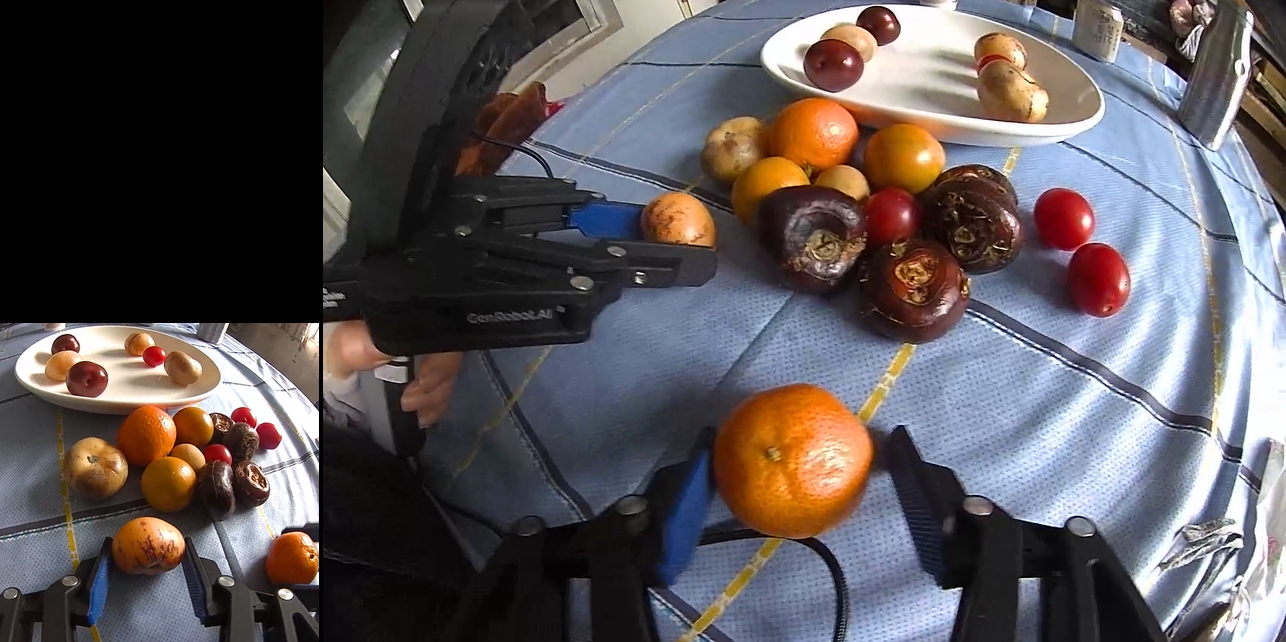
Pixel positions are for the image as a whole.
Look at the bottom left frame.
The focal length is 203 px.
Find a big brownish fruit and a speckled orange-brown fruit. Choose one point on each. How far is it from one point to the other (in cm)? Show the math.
Big brownish fruit: pixel (95, 468), depth ≈ 12.1 cm
Speckled orange-brown fruit: pixel (148, 550), depth ≈ 9.6 cm
Gap in the image plane ≈ 5.4 cm
Depth gap = 12.1 - 9.6 = 2.5 cm
Straight-line distance = √(gap in the image plane² + depth gap²) = √(5.4² + 2.5²) = 6.0 cm
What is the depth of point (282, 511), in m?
0.168
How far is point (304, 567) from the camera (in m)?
0.101
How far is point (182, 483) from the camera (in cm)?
12.3
